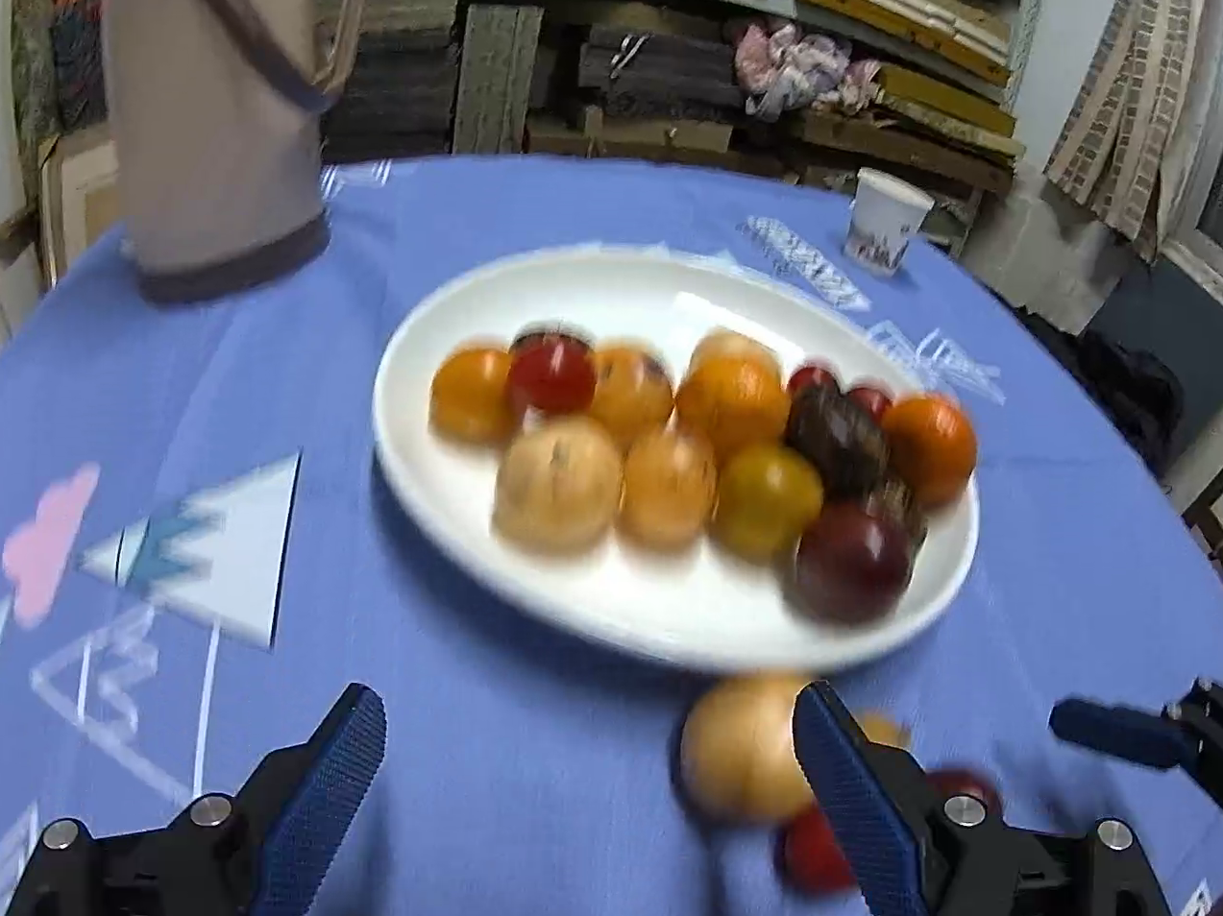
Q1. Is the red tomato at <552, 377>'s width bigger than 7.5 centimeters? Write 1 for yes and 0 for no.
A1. 0

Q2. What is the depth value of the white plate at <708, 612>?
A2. 19.6 centimeters.

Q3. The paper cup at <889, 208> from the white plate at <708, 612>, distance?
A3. 42.7 centimeters.

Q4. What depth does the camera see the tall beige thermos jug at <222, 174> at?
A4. 26.2 centimeters.

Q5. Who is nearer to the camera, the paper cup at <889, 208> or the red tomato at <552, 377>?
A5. The red tomato.

